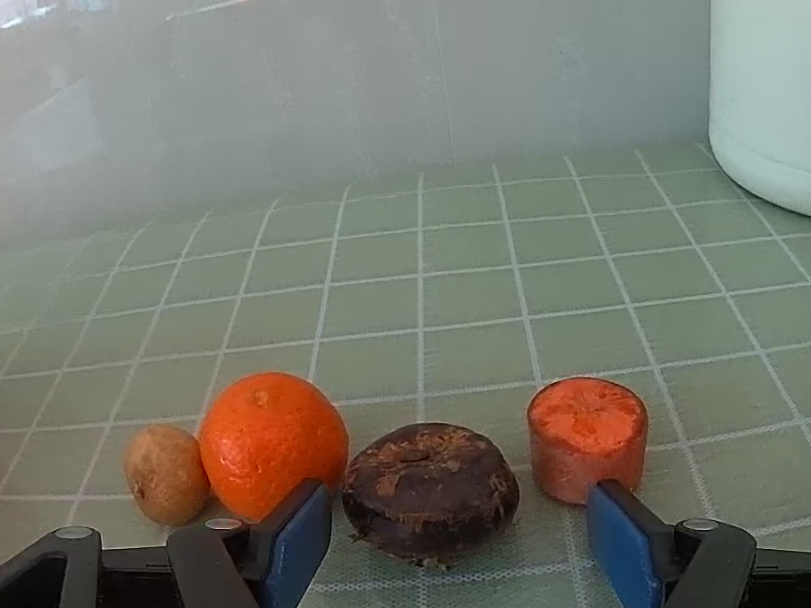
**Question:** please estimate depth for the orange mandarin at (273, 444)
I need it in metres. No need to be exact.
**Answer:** approximately 0.16 m

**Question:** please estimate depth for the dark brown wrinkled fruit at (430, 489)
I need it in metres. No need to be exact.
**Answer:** approximately 0.14 m

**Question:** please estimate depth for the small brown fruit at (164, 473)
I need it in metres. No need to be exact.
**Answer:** approximately 0.16 m

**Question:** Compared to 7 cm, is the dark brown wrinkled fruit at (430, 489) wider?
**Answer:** no

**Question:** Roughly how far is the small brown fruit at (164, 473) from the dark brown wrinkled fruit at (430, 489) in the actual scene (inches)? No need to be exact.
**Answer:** approximately 3 in

